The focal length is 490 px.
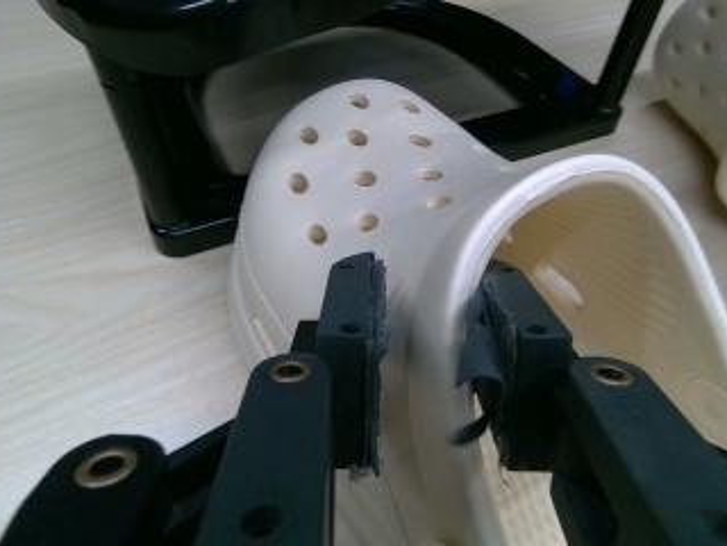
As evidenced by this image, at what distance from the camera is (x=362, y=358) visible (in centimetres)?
7.6

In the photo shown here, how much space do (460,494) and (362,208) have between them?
3.24 inches

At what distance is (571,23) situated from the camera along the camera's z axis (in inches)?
15.46

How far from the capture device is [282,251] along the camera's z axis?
0.14 meters

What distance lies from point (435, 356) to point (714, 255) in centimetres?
21.1

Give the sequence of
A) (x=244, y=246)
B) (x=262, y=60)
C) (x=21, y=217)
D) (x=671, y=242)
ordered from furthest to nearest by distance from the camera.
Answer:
(x=262, y=60) > (x=21, y=217) > (x=244, y=246) > (x=671, y=242)

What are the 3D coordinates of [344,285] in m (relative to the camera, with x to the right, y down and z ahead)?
(-0.003, 0.002, 0.092)

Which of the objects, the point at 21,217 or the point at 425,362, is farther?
the point at 21,217

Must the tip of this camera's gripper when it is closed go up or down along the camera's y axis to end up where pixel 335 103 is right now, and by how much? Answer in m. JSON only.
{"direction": "up", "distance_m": 0.068}

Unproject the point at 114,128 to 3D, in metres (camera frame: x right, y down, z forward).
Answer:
(-0.141, -0.082, 0.285)

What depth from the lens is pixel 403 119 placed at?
17.1 cm

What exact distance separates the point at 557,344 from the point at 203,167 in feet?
0.70

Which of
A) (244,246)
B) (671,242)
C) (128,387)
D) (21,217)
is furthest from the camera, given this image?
(21,217)

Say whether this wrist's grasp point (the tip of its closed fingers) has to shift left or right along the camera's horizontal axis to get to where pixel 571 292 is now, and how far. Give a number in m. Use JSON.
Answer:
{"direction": "right", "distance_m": 0.055}

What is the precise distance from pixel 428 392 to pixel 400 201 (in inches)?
2.61

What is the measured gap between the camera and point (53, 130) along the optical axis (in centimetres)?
28.3

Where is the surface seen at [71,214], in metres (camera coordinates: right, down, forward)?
(-0.139, -0.028, 0.239)

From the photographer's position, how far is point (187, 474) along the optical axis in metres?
0.06

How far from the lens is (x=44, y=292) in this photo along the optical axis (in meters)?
0.21

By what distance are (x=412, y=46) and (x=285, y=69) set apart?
3.76 inches

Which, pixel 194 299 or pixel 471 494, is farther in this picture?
pixel 194 299

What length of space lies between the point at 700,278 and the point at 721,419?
0.04 meters

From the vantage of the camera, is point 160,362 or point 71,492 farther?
point 160,362

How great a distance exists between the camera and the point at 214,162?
10.26 inches

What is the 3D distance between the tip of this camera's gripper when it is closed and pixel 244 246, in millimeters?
71

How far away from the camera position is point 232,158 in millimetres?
270

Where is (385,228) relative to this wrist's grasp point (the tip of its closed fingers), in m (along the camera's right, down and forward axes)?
(-0.008, -0.019, 0.016)
